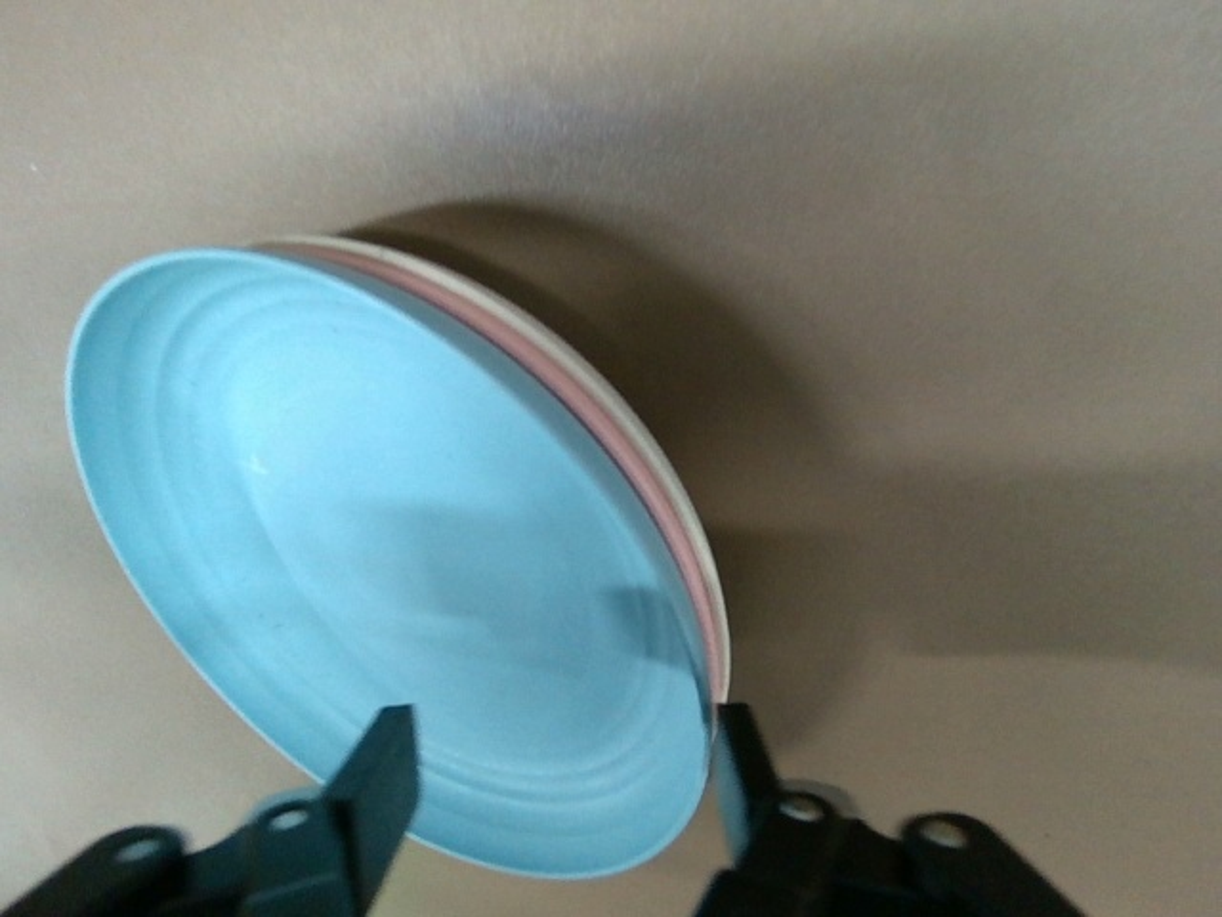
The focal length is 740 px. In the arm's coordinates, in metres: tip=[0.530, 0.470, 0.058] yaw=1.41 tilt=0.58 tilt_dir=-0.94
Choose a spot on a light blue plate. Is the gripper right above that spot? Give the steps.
Light blue plate: pixel (350, 505)
Spot straight below the gripper: (629, 630)
Gap right in the image ~ -0.091 m
Gap up in the image ~ 0.015 m
Image right, in the arm's axes = (cos(yaw), sin(yaw)) = (cos(1.41), sin(1.41)) = (0.160, 0.987)
Image up, in the arm's axes = (-sin(yaw), cos(yaw)) = (-0.987, 0.160)
Move = gap right * image right + gap up * image up = -0.091 * (0.160, 0.987) + 0.015 * (-0.987, 0.160) = (-0.029, -0.087) m
Target = tip + move = (0.530, 0.470) + (-0.029, -0.087) = (0.501, 0.383) m
Length of the move = sqrt((-0.029)**2 + (-0.087)**2) = 0.092 m
Lined up (within 0.02 m)? 0.092 >= 0.02, so no
